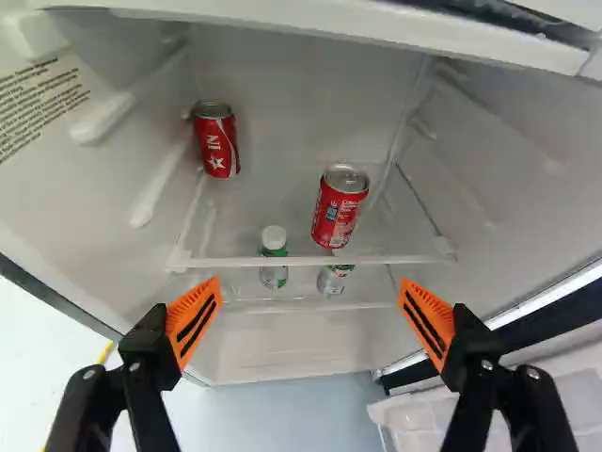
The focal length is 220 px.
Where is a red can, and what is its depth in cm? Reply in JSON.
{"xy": [343, 184], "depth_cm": 25.1}
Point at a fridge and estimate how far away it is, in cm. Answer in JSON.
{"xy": [465, 104], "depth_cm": 30.9}
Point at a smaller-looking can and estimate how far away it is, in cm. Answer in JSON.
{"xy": [331, 277], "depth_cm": 40.2}
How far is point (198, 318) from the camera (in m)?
0.145
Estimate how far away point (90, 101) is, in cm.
15.1
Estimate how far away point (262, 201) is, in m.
0.525
